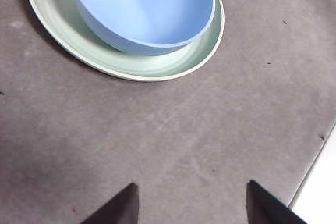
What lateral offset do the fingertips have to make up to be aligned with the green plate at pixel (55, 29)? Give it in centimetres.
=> left 12.2
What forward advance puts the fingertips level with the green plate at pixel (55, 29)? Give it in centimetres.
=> 21.1
